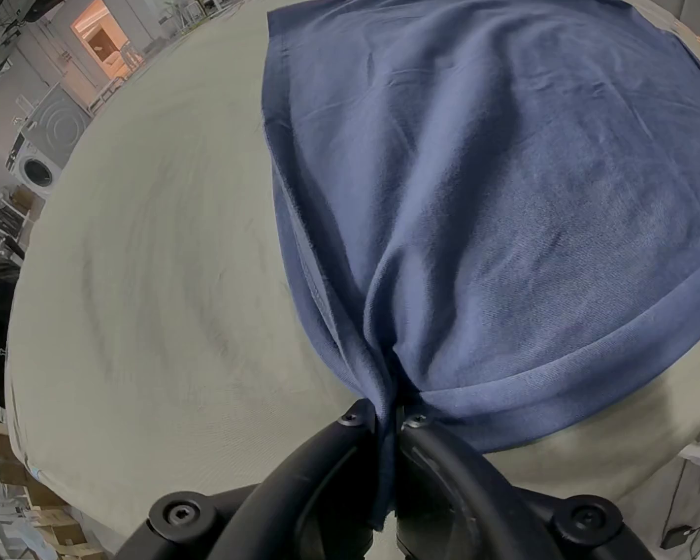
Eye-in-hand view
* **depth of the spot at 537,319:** 3.9 inches.
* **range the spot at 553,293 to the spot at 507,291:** 0.9 inches.
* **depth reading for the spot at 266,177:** 5.8 inches.
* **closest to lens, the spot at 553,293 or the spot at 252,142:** The spot at 553,293.
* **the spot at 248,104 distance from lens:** 7.5 inches.
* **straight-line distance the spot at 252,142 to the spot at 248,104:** 2.3 inches.
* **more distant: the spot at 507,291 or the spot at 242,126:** The spot at 242,126.
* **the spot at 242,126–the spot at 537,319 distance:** 8.6 inches.
